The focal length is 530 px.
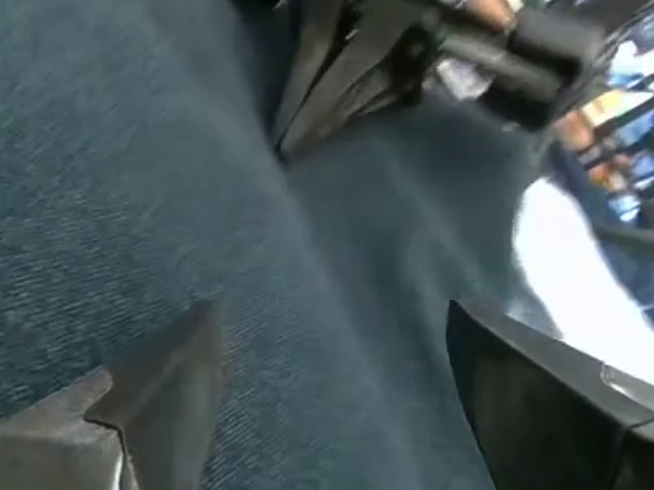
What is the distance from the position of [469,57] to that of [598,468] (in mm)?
187

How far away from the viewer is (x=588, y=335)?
16.80 inches

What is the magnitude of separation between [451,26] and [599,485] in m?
0.194

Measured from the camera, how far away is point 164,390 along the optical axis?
0.070 metres

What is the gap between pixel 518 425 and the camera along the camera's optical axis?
3.21 inches

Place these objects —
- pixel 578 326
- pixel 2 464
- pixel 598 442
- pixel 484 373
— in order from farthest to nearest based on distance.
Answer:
pixel 578 326 > pixel 484 373 > pixel 598 442 > pixel 2 464

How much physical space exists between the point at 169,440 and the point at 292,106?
16.1 cm

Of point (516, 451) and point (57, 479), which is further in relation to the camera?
point (516, 451)

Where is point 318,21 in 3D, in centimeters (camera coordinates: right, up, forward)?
(-0.4, 9.4, 22.0)

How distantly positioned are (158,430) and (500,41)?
0.664ft

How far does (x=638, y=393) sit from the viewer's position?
0.227ft

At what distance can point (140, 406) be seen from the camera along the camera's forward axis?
63 millimetres

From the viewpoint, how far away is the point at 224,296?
0.144m

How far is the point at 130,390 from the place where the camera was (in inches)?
2.62

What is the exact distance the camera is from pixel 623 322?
0.513 metres

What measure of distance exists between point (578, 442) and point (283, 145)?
0.521 feet

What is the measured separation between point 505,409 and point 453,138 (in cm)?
18.4

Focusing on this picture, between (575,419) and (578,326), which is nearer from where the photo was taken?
(575,419)

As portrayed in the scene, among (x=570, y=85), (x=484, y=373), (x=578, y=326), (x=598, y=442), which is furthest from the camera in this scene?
(x=578, y=326)

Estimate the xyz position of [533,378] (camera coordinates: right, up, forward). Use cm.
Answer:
(2.9, -1.9, 7.7)

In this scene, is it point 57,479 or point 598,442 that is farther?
point 598,442

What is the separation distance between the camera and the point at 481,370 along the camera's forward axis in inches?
3.63

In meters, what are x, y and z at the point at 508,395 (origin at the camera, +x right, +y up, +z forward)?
(0.028, -0.023, 0.084)
